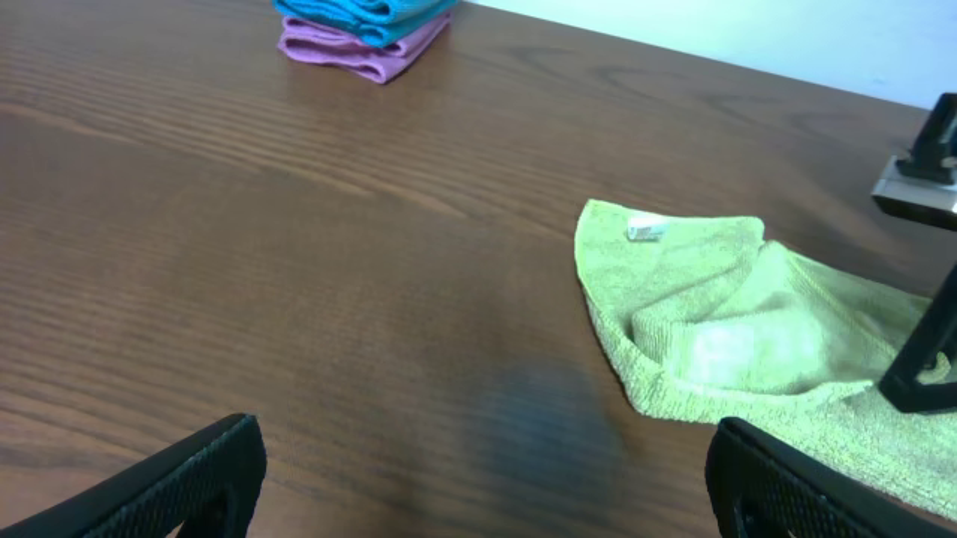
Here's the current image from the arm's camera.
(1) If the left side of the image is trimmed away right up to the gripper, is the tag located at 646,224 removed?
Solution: no
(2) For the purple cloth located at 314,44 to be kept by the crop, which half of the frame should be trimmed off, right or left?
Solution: right
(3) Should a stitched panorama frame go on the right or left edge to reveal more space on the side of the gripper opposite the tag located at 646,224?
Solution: left
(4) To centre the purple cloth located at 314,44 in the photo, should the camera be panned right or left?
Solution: left
